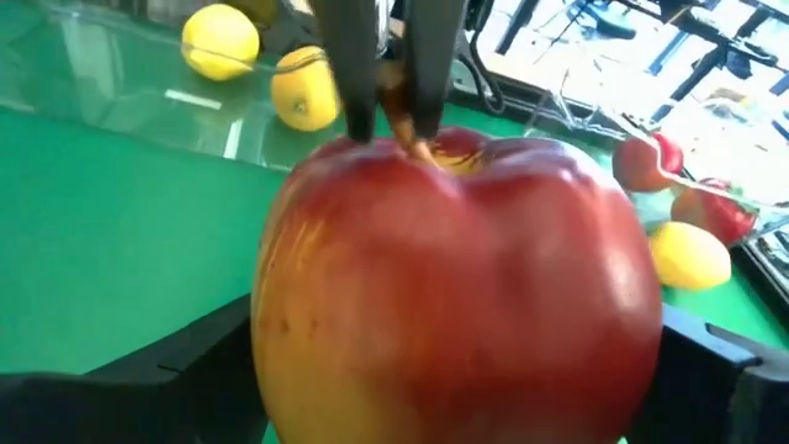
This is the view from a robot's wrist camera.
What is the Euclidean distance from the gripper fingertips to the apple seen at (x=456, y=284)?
5.0 cm
